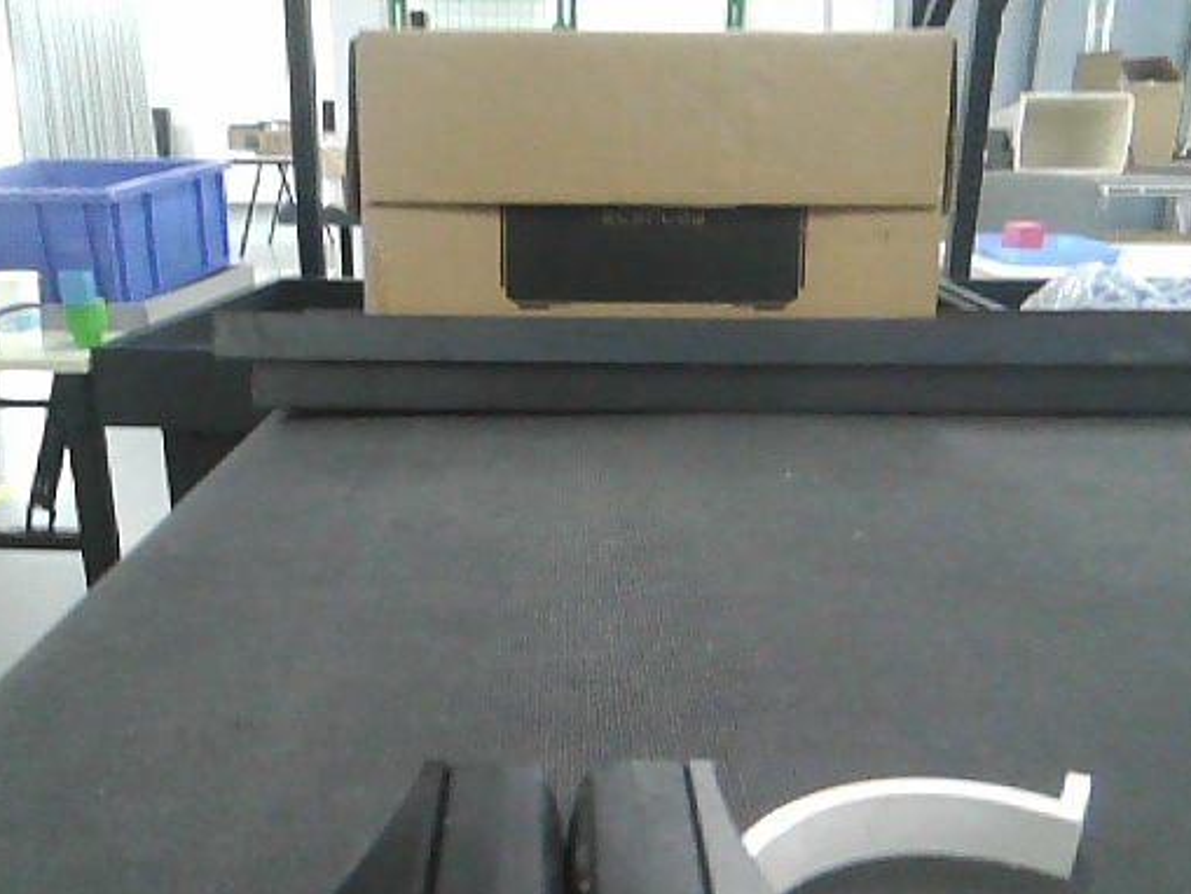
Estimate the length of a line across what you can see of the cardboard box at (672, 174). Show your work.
Physical span: about 45.8 cm
Endpoints: (356, 174), (944, 174)
Span in pixels = 944 - 356 = 588 px
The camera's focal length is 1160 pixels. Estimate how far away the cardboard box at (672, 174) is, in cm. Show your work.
Depth = focal length * physical span / span in pixels = 1160 * 45.8 / 588 = 90.4 cm
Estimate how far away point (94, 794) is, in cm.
42.3
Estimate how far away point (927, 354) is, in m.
0.911
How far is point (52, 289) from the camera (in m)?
1.449
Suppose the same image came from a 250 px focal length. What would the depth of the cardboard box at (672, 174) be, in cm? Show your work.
Depth = focal length * physical span / span in pixels = 250 * 45.8 / 588 = 19.5 cm
